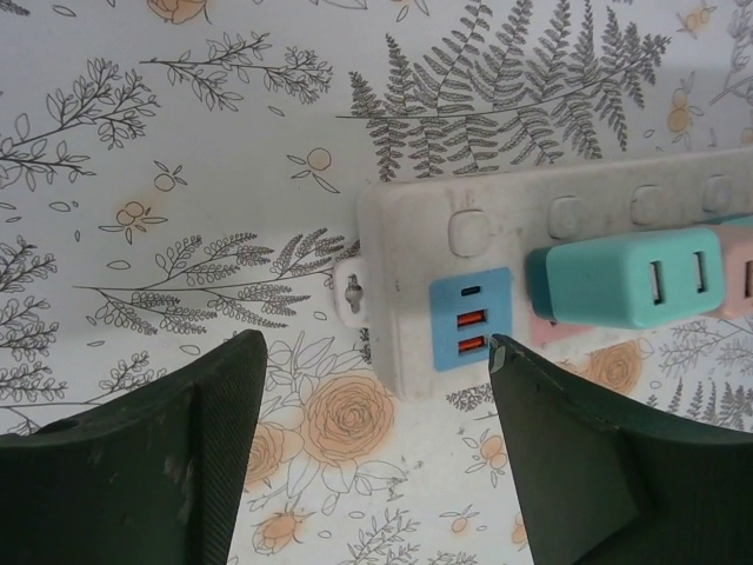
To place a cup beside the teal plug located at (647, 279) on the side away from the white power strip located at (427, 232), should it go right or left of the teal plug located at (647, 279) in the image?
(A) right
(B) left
(A)
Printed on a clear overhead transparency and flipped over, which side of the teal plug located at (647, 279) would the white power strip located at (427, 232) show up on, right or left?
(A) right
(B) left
(A)
